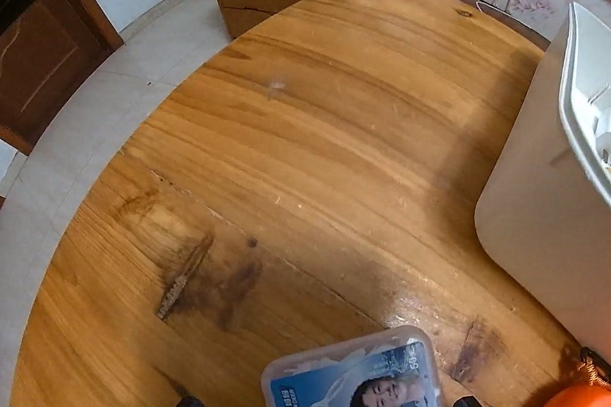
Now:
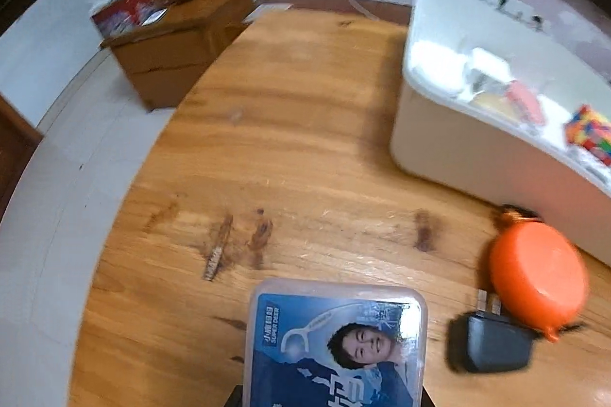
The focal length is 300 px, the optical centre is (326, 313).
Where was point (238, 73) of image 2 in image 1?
[306, 29]
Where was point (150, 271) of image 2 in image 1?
[105, 274]
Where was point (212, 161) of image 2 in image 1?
[219, 143]
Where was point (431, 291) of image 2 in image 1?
out of view
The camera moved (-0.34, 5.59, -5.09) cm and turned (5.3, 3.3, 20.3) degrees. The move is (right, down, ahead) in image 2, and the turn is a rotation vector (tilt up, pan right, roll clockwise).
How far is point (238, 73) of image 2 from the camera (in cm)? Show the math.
Same point in image 1: (306, 29)
Lens distortion: too large to triangulate
Estimated depth ≈ 18.4 cm
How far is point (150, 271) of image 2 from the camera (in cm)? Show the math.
Same point in image 1: (105, 274)
Lens distortion: too large to triangulate
Estimated depth ≈ 15.7 cm
